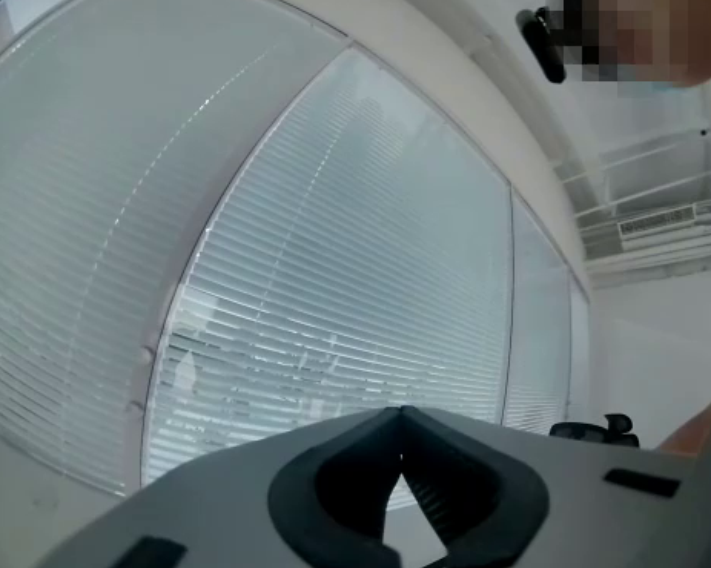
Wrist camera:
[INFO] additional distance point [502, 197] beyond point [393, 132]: 29.1 centimeters.
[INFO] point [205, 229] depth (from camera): 44.7 centimeters.
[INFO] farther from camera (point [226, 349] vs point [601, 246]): Point [601, 246].
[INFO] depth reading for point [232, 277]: 45.9 centimeters.
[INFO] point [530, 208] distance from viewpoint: 121.3 centimeters.
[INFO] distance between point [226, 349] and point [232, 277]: 14.1 centimeters.
